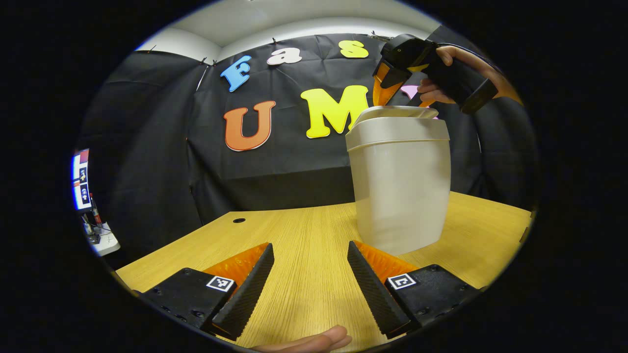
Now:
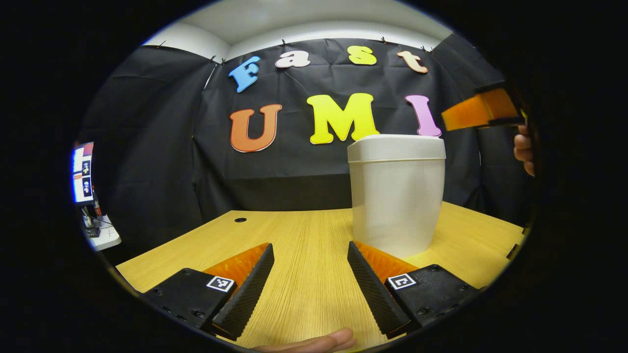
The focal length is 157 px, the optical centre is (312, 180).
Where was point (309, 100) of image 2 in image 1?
[303, 94]
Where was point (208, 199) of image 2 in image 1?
[205, 202]
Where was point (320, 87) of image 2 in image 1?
[313, 81]
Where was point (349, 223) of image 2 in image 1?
[352, 217]
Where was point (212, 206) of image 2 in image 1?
[210, 208]
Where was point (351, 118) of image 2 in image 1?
[347, 110]
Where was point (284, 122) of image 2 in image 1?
[279, 118]
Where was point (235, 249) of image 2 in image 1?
[234, 250]
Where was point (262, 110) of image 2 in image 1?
[255, 107]
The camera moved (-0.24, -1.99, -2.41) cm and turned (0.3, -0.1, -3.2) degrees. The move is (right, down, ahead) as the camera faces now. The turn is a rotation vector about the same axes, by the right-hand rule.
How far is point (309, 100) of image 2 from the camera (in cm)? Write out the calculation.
Match in image 1: (303, 94)
Lens distortion: too large to triangulate
Depth ≈ 69.7 cm
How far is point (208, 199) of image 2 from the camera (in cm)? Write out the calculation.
Match in image 1: (205, 202)
Lens distortion: too large to triangulate
Depth ≈ 74.0 cm
